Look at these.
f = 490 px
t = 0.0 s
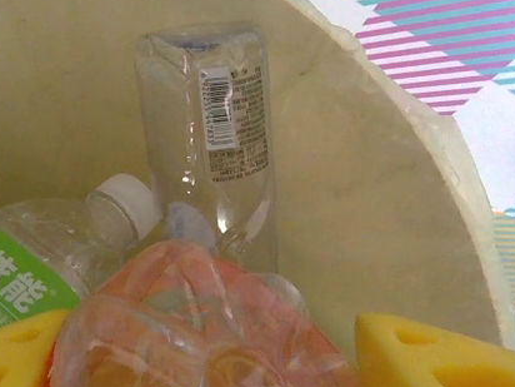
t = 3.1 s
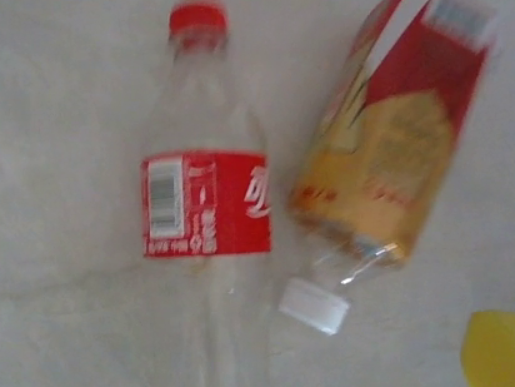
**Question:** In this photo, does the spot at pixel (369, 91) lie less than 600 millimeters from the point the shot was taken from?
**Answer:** Yes

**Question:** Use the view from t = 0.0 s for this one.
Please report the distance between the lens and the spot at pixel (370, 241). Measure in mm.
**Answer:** It's about 195 millimeters away.

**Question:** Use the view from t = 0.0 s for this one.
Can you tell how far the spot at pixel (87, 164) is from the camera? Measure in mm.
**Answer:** That's 284 millimeters.

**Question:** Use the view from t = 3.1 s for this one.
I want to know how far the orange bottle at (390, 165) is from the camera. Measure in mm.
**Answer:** Roughly 233 millimeters from the viewpoint.

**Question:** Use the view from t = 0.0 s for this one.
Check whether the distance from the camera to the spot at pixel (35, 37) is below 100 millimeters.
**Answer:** No

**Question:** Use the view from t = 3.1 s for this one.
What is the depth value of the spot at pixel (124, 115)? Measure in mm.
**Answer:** 264 millimeters, roughly.

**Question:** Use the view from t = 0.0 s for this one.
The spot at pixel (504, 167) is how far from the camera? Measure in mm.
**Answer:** Maybe 366 millimeters.

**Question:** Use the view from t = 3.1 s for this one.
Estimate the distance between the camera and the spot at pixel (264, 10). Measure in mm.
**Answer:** About 293 millimeters from the camera.

